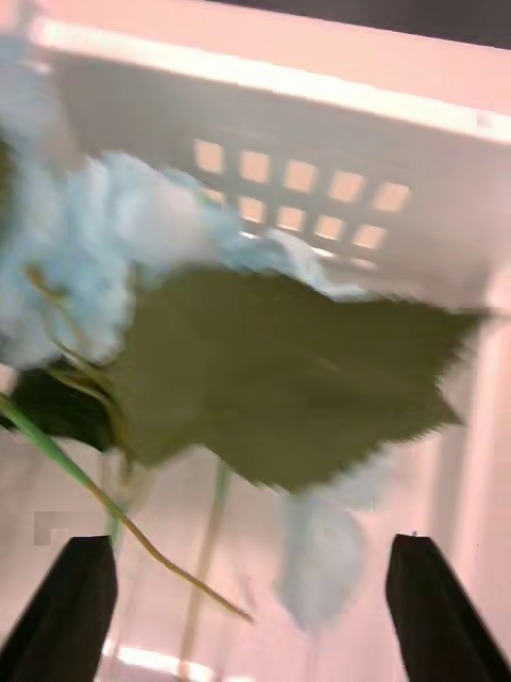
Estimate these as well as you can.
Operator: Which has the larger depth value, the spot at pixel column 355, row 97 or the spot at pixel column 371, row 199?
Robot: Between the spot at pixel column 355, row 97 and the spot at pixel column 371, row 199, the greater distance from the camera belongs to the spot at pixel column 371, row 199.
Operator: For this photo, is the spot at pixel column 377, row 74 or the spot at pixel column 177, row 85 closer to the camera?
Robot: Between the spot at pixel column 177, row 85 and the spot at pixel column 377, row 74, the nearer to the camera turns out to be the spot at pixel column 177, row 85.
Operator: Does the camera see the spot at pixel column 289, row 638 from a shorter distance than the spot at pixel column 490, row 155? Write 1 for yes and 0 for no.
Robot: 0
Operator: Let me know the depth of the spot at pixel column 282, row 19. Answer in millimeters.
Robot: Relative to the camera, the spot at pixel column 282, row 19 sits at a depth of 335 millimeters.
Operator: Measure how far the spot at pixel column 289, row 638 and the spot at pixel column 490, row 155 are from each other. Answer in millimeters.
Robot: Measured point to point, the spot at pixel column 289, row 638 and the spot at pixel column 490, row 155 are 278 millimeters apart.
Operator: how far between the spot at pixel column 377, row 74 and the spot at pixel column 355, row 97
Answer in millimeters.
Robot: The distance from the spot at pixel column 377, row 74 to the spot at pixel column 355, row 97 is 185 millimeters.
